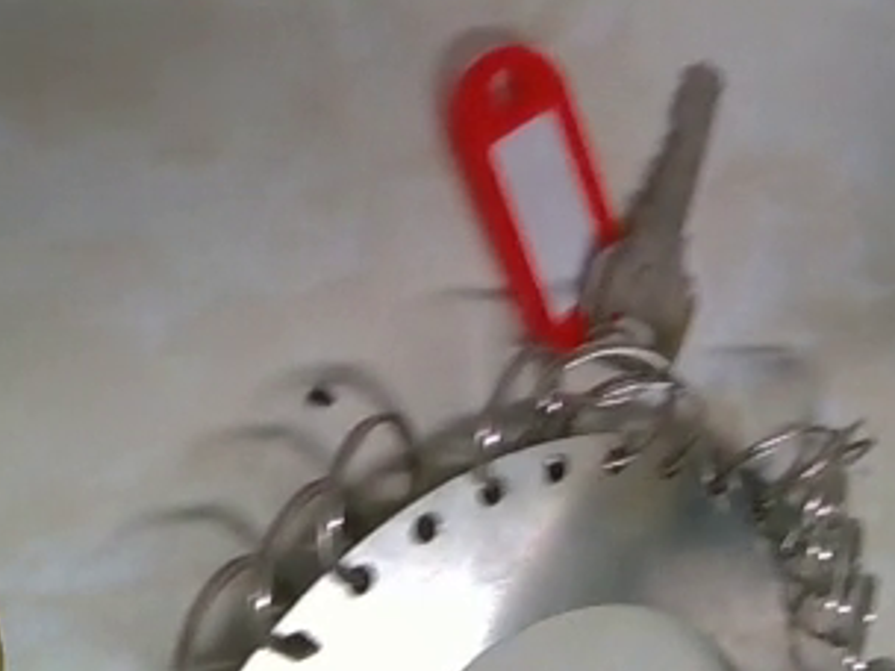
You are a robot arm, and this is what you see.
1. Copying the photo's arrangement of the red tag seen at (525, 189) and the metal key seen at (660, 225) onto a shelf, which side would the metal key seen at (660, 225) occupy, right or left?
right
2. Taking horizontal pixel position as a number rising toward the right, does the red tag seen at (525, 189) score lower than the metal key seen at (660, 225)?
yes
